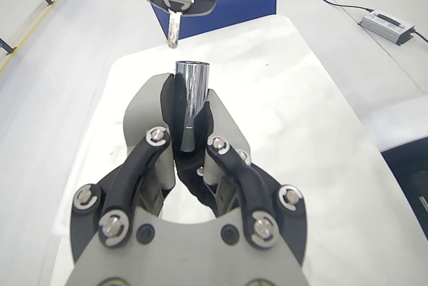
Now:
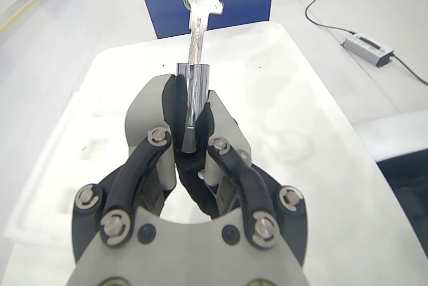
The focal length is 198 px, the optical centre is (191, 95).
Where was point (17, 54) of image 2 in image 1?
[39, 63]
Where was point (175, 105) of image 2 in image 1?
moved
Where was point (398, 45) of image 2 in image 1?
[419, 19]
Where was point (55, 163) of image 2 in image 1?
[88, 167]
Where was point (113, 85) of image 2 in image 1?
[130, 92]
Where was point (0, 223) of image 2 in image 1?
[42, 219]
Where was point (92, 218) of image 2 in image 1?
on the gripper
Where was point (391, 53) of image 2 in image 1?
[412, 29]
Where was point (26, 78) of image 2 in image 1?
[51, 85]
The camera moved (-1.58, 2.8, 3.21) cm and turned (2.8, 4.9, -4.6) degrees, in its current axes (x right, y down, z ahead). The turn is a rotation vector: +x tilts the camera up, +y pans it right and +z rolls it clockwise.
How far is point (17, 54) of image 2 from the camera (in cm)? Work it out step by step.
Same point in image 1: (39, 63)
Lens distortion: too large to triangulate
Depth ≈ 211.3 cm
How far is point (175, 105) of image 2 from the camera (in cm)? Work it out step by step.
Same point in image 1: it moved, so can't triangulate
Depth ≈ 11.2 cm
